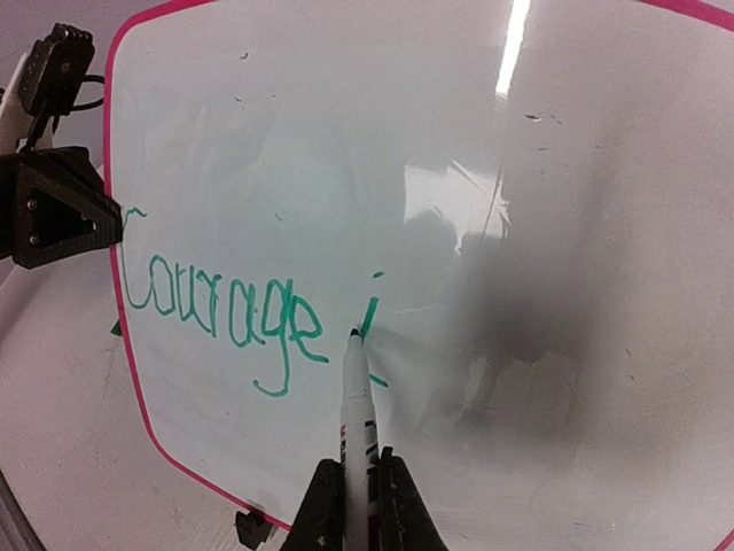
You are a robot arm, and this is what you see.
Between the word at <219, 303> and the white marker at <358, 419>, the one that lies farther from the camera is the word.
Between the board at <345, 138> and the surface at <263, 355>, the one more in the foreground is the board at <345, 138>.
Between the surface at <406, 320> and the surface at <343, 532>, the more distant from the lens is the surface at <406, 320>.
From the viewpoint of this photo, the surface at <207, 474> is 225 mm away.
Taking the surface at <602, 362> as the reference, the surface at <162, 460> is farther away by 167 mm.
